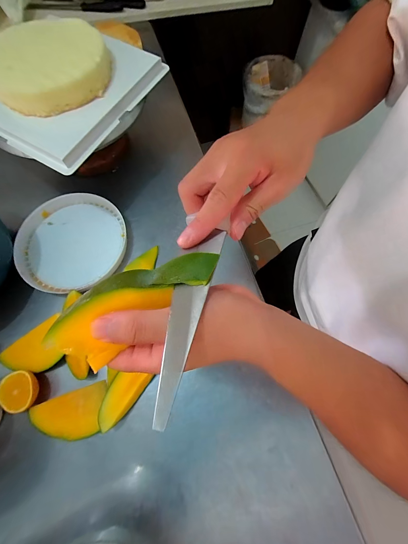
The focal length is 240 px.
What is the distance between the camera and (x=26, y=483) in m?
0.493

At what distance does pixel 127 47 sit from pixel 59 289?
1.464 ft

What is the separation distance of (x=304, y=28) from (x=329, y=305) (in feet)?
5.278

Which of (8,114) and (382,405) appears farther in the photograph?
(8,114)

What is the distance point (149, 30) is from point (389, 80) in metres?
0.819

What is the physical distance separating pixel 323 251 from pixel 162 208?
0.337 m

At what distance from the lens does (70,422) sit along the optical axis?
1.190 feet

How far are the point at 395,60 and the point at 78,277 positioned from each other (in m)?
0.517

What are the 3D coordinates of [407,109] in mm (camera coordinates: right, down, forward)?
(174, -139, 204)

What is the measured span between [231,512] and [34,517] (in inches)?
15.41

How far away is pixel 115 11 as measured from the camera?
69.4 centimetres

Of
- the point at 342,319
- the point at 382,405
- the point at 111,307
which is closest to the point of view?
the point at 111,307

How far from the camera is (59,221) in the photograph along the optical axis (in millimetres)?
480

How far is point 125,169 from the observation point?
54.3 centimetres

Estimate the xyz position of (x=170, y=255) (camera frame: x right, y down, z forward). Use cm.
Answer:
(-6.4, -3.2, 46.3)

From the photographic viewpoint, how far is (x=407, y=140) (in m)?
0.202

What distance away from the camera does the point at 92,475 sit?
0.521 meters

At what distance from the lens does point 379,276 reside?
0.227 m

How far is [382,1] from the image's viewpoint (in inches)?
8.90

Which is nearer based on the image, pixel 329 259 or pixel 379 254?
pixel 379 254

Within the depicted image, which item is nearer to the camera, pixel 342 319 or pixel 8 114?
pixel 342 319

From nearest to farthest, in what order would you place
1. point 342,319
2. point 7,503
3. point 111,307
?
point 111,307 → point 342,319 → point 7,503

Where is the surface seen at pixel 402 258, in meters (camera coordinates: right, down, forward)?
(0.169, -0.012, 0.204)
